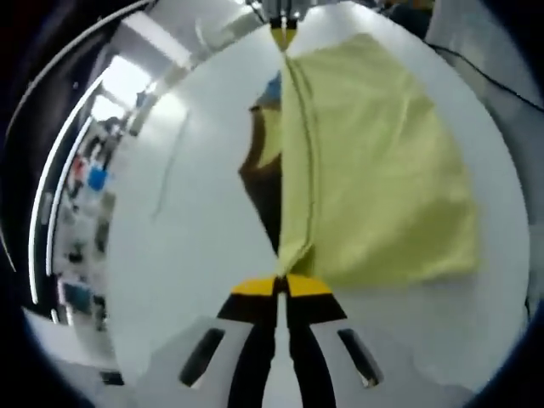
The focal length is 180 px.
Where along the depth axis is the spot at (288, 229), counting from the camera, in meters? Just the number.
0.149

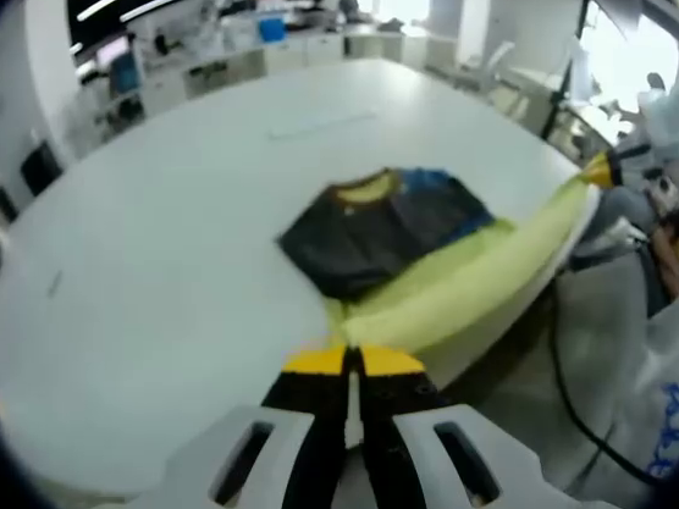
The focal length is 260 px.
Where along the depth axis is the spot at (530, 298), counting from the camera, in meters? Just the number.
0.294

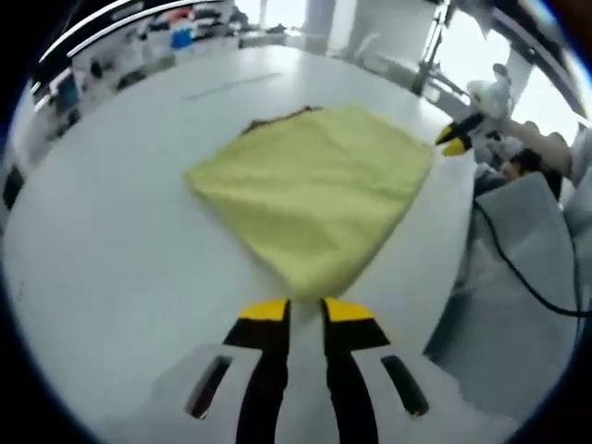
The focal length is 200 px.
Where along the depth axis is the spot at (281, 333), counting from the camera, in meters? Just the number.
0.074

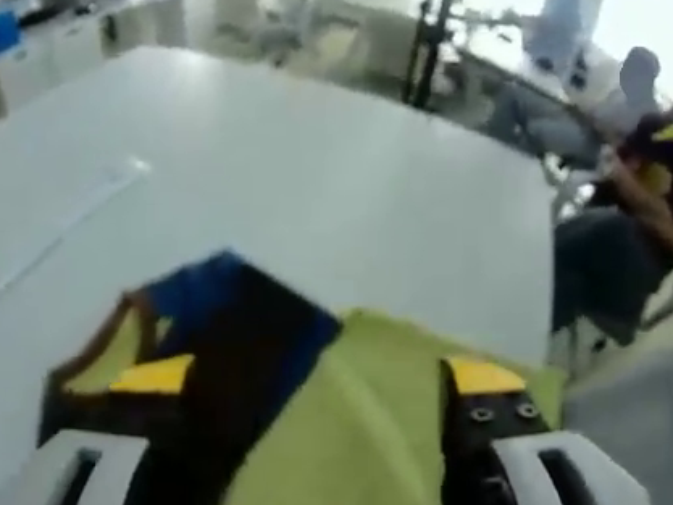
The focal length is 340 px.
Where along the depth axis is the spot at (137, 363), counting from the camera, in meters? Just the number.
0.257

